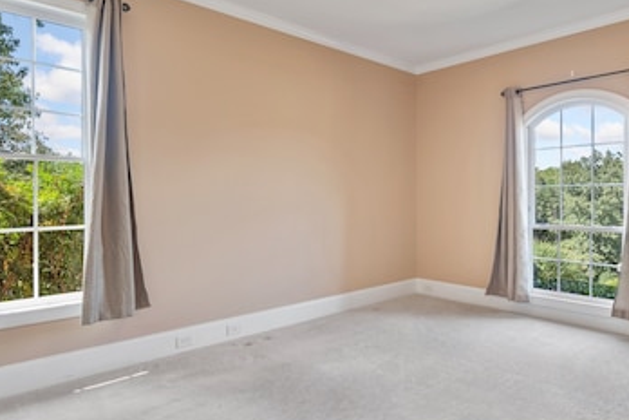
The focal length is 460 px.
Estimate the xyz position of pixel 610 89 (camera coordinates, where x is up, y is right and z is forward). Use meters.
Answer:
(1.10, 2.70, 3.93)

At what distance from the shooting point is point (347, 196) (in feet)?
16.3

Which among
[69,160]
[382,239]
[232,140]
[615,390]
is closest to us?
[615,390]

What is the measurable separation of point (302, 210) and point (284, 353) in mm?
1448

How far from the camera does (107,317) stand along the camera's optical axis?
10.7 feet

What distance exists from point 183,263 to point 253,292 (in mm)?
725

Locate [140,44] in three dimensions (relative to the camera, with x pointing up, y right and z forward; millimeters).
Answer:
(1234, -1271, 3511)

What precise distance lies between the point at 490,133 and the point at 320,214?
206 centimetres

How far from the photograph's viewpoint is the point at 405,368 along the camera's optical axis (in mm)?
3285

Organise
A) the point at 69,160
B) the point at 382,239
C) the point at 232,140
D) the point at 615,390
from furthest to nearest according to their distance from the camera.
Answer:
1. the point at 382,239
2. the point at 232,140
3. the point at 69,160
4. the point at 615,390

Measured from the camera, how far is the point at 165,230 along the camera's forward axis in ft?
12.0

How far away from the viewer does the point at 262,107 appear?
4226 millimetres

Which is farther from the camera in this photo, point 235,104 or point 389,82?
point 389,82

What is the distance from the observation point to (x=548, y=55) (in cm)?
433

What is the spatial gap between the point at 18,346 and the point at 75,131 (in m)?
1.43

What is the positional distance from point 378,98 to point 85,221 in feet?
10.9

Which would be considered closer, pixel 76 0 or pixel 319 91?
pixel 76 0

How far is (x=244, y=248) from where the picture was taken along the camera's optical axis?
13.5ft

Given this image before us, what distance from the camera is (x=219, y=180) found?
3958 millimetres

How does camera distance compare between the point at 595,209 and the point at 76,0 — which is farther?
the point at 595,209

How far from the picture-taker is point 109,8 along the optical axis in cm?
327

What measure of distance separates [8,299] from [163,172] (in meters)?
1.27

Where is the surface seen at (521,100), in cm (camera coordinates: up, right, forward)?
(113, 215, 454)
